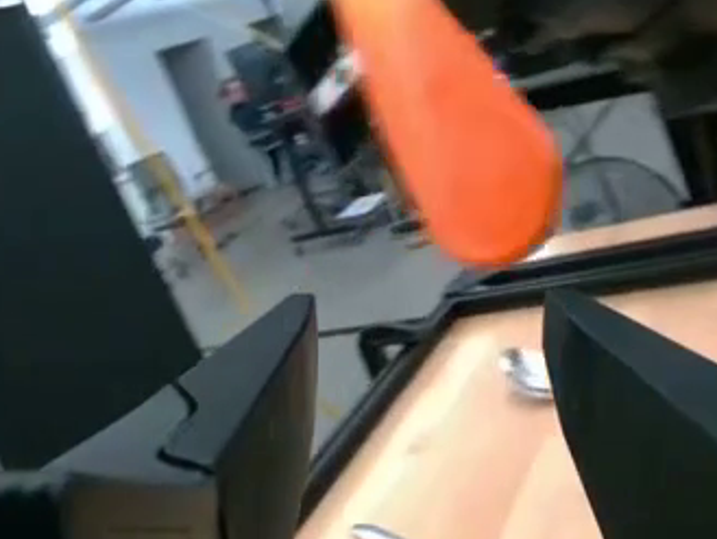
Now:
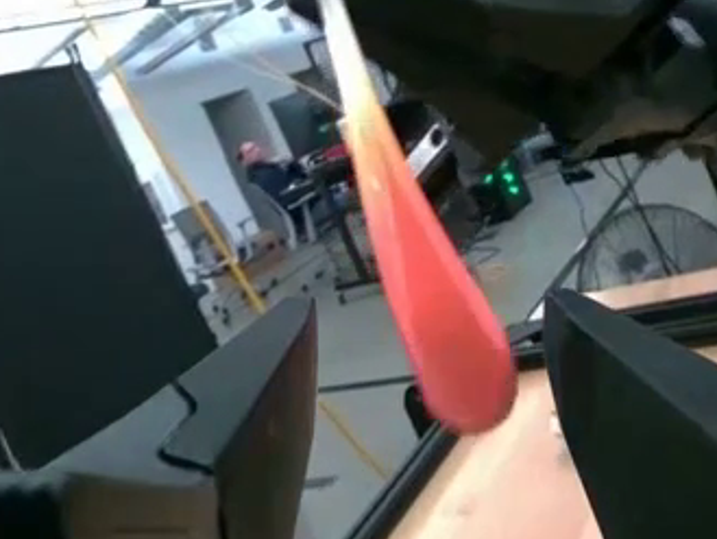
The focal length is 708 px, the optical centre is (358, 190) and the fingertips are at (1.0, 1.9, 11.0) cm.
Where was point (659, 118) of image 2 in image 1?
[612, 15]
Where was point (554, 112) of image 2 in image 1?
out of view
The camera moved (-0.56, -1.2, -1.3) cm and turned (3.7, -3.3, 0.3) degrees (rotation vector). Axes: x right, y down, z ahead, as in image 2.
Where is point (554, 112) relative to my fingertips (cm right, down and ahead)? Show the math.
Match in image 1: out of view, so can't triangulate
Estimated depth ~ 18.6 cm
Right of the camera = (x - centre x) * depth / focal length = (554 - 358) * 18.6 / 708 = 5.1 cm
Down from the camera = (y - centre y) * depth / focal length = (112 - 190) * 18.6 / 708 = -2.0 cm
From the fingertips = (right, down, depth) - fingertips = (5.1, -2.0, 18.6) - (1.0, 1.9, 11.0) = (4.1, -3.9, 7.6) cm
Between the fingers? no
